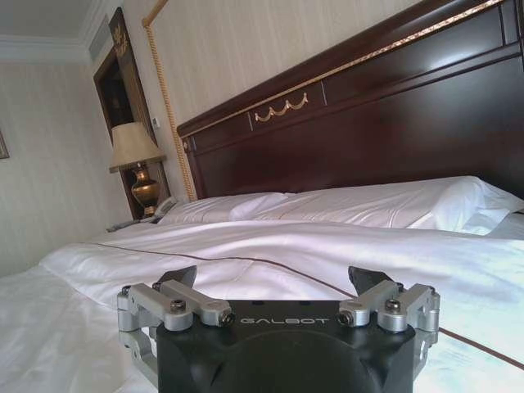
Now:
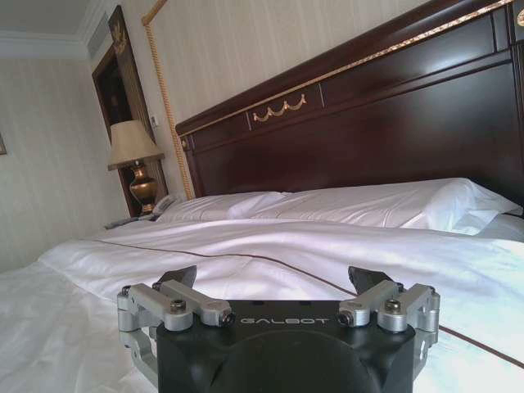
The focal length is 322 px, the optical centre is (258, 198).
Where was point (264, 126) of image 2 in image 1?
[265, 126]
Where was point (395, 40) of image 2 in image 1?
[399, 35]
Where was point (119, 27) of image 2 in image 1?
[119, 29]
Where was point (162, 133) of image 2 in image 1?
[163, 134]
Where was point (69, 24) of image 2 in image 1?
[70, 27]
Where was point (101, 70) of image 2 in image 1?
[103, 72]
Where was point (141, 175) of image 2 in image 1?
[143, 177]
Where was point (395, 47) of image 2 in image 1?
[399, 43]
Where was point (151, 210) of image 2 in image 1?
[153, 212]
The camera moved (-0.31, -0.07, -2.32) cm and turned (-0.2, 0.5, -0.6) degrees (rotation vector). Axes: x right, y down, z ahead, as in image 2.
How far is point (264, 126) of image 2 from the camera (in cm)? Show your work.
Same point in image 1: (265, 126)
Lens distortion: small
With the camera's turn undone = (265, 126) rotated by (0.2, -0.5, 0.6) degrees = (263, 125)
Shift in x = 263 − 264 = -1 px, too small to triangulate
Depth by eye ≈ 157.8 cm
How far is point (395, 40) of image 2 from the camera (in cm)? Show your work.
Same point in image 1: (399, 35)
Lens distortion: small
With the camera's turn undone = (399, 35) rotated by (0.2, -0.5, 0.6) degrees = (398, 36)
Shift in y = 36 − 40 = -4 px, too small to triangulate
Depth by eye ≈ 100.8 cm
